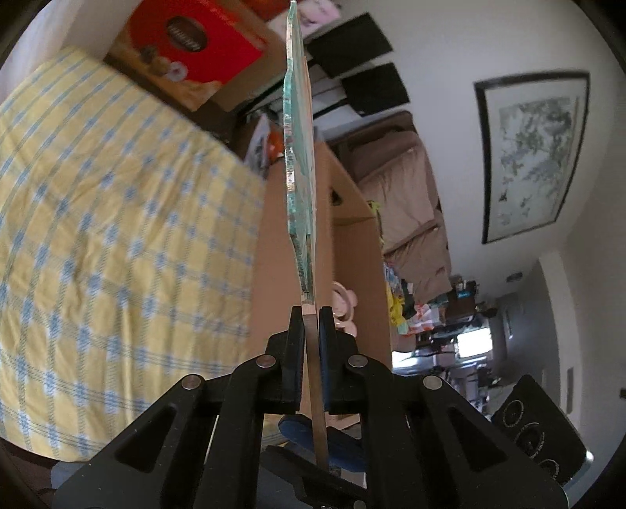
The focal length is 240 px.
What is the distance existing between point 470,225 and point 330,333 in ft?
6.83

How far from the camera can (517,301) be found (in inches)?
126.87

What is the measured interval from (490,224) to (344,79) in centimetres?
173.0

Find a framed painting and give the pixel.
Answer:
(533, 152)

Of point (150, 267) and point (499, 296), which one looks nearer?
point (150, 267)

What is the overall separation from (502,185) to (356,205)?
4.934 ft

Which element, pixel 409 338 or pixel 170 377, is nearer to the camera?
pixel 170 377

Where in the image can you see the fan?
[299,163]

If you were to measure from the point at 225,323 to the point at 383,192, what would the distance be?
0.89 meters

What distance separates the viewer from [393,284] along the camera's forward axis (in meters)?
1.28

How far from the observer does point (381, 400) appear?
0.200ft

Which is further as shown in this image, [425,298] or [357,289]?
[425,298]

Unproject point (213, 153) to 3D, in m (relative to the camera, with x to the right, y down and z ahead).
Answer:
(-0.131, -0.131, 0.285)

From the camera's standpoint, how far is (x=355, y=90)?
0.73m

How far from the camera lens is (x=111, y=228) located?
16.1cm

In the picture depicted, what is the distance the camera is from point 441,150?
1105 mm

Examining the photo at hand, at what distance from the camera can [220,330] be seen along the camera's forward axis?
0.24m

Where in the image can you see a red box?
(187, 43)

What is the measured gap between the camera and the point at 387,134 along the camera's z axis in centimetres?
100.2

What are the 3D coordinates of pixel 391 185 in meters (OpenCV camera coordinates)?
(0.342, -0.284, 0.966)
